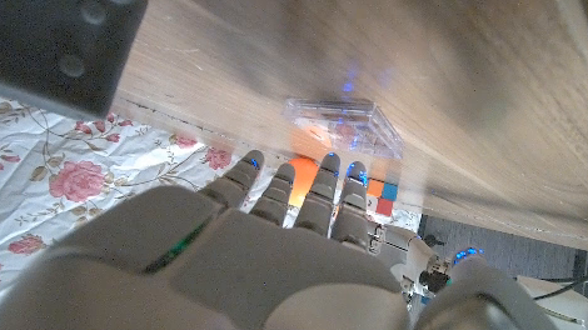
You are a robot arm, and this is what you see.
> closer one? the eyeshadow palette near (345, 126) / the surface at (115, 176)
eyeshadow palette near (345, 126)
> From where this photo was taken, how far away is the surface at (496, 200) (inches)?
12.5
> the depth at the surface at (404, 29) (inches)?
3.7
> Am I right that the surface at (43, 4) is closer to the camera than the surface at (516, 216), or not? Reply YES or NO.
YES.
